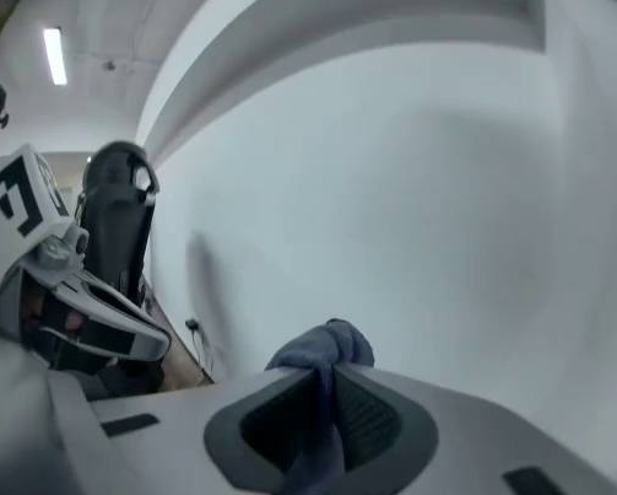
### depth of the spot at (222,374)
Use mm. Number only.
713

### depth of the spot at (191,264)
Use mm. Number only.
793

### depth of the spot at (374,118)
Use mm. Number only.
289

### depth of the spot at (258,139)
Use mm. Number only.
479

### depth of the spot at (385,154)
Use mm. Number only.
281

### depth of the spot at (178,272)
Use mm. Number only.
948

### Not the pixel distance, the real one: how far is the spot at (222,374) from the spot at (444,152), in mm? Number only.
1067

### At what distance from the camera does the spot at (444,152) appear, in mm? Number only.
225

